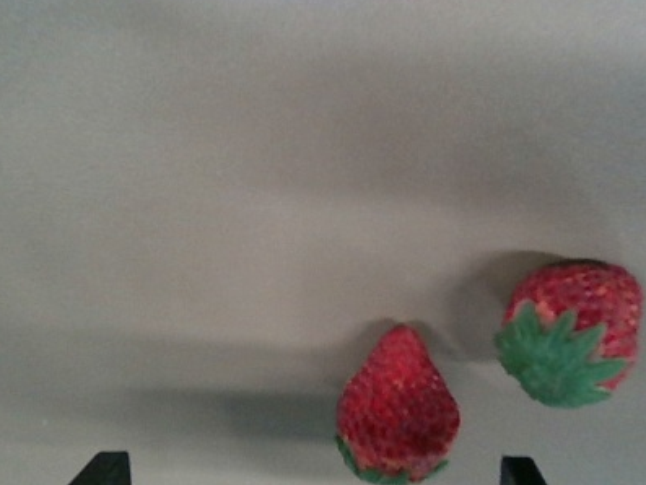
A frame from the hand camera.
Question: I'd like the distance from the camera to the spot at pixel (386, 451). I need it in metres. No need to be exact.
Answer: 0.15 metres.

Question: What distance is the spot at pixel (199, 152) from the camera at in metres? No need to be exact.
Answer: 0.15 metres.

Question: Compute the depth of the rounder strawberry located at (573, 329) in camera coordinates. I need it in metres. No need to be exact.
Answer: 0.13 metres.

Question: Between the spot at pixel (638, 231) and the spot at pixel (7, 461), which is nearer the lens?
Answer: The spot at pixel (638, 231).

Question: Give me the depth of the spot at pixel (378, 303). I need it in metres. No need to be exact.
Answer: 0.16 metres.

